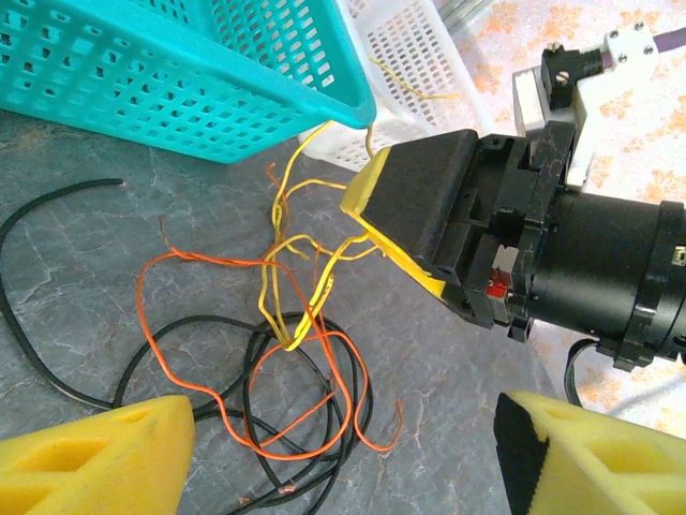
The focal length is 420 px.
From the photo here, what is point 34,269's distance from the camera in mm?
185

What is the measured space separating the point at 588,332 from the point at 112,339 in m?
0.20

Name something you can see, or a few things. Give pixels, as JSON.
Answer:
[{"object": "orange cable", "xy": [184, 255]}, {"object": "black cable", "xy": [64, 193]}]

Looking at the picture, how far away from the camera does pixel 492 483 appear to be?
36.4 centimetres

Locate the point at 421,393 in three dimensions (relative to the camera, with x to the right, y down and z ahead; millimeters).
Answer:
(70, 111, 349)

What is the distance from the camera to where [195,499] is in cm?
19.1

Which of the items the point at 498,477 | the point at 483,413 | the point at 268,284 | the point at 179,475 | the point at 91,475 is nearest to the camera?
the point at 91,475

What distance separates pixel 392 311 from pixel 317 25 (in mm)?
230

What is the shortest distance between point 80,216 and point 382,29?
1.664 ft

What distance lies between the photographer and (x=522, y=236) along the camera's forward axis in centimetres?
14.5

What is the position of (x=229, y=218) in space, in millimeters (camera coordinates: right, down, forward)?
(-72, -27, 281)

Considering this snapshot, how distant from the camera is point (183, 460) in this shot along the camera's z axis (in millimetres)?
90

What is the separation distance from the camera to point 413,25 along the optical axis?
55.4 centimetres

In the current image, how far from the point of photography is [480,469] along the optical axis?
0.36m

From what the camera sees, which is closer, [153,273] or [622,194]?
[153,273]

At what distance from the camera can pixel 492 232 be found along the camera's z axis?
159 mm

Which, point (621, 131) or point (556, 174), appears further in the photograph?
point (621, 131)

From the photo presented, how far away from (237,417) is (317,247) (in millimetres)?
148
